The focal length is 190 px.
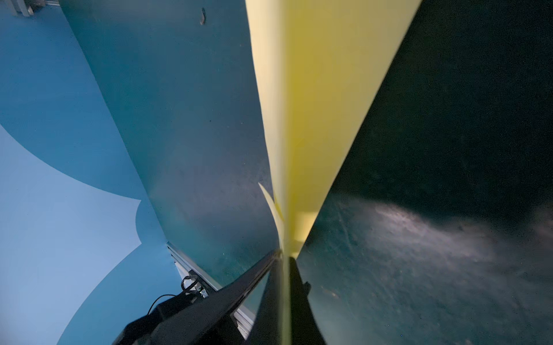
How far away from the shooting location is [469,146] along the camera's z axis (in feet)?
0.23

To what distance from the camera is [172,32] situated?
0.579ft

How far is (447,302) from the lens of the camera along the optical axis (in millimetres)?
93

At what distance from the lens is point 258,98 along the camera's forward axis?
0.13 meters

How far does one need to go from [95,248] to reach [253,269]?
2.219 feet

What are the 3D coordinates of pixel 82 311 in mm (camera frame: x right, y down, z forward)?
(-526, 385, 524)

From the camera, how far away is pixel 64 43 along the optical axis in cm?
50.8

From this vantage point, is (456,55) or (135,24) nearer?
(456,55)

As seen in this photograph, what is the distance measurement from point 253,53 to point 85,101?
26.16 inches

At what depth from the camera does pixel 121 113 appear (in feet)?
1.50

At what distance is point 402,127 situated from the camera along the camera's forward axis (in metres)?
0.08

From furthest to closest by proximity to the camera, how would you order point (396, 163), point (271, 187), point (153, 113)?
point (153, 113) → point (271, 187) → point (396, 163)

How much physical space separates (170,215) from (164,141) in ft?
0.77

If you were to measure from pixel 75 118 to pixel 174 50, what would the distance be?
21.92 inches

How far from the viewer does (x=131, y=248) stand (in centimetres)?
59.8

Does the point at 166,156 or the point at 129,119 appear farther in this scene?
the point at 129,119

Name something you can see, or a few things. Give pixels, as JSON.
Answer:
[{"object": "folded yellow paper", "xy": [314, 105]}]

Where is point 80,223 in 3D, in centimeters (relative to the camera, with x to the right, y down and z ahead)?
(-53.4, 16.1, 52.4)
